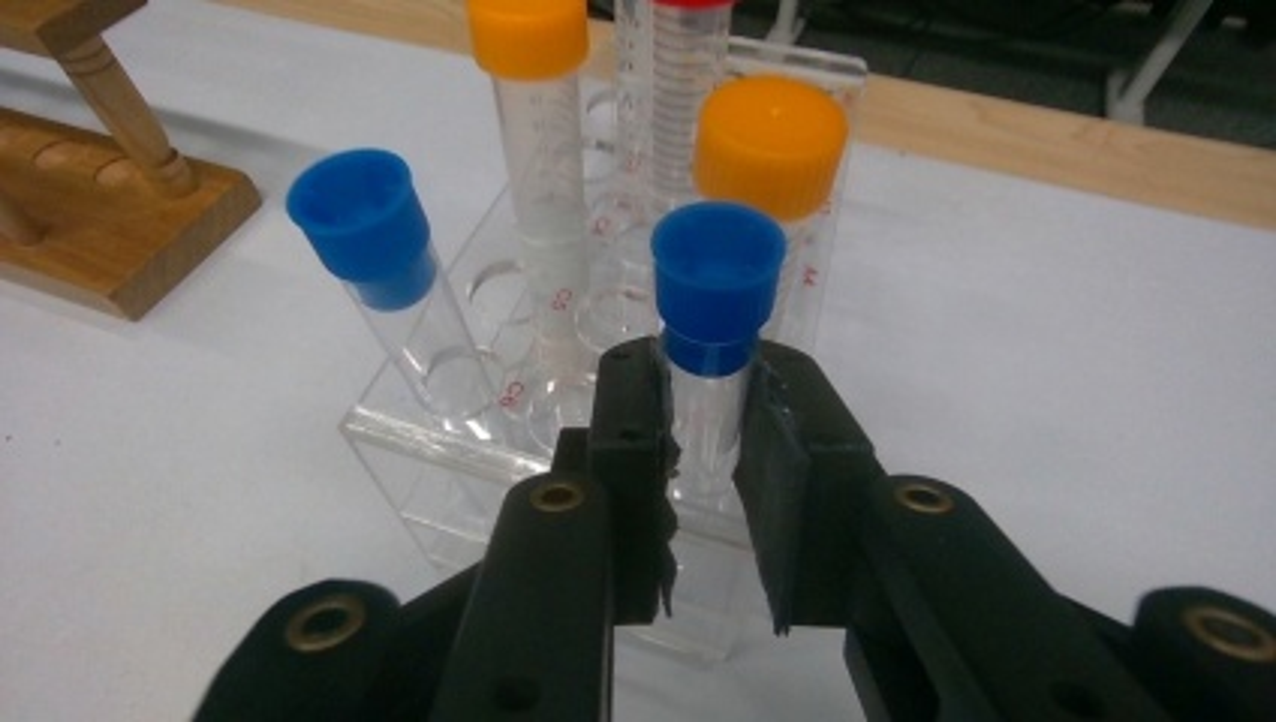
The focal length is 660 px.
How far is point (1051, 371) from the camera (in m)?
0.216
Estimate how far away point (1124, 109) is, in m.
1.323
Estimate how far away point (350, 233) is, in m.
0.083
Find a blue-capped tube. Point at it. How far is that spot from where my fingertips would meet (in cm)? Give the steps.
Where the fingertips would meet: at (688, 398), depth ≈ 11.2 cm
Blue-capped tube: at (356, 212), depth ≈ 8.6 cm
Ahead = object depth − fingertip depth = 8.6 − 11.2 = -2.6 cm
Right of the fingertips ≈ -4.6 cm
Down from the fingertips ≈ -2.6 cm
Total distance = √(ahead² + right² + down²) = √((-2.6)² + (-4.6)² + (-2.6)²) = 5.9 cm
